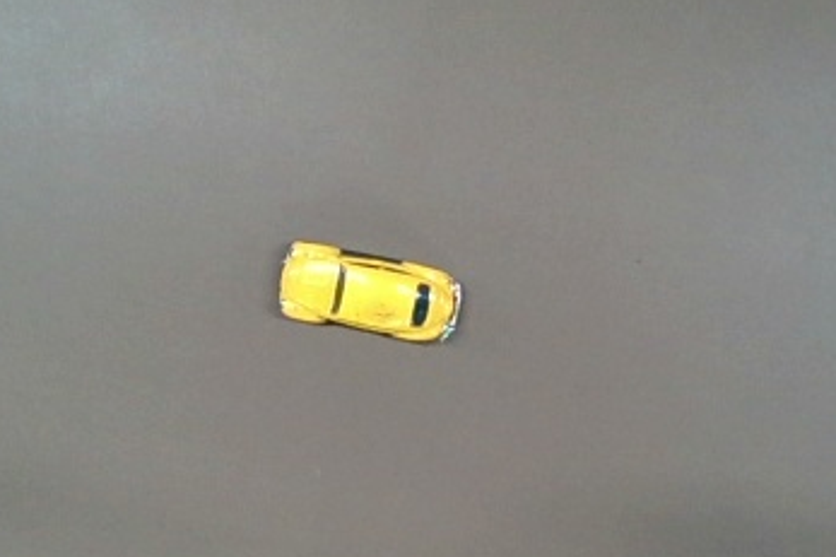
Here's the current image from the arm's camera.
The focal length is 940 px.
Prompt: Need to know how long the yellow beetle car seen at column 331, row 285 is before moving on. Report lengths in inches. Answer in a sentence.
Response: The longest visible dimension of the yellow beetle car seen at column 331, row 285 is 4.2in.

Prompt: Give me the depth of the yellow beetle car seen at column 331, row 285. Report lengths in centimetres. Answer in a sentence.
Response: The camera is separated from the yellow beetle car seen at column 331, row 285 by 55.0cm.

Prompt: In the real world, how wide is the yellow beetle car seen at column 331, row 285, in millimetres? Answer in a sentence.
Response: The physical width of the yellow beetle car seen at column 331, row 285 comes out to 43mm.

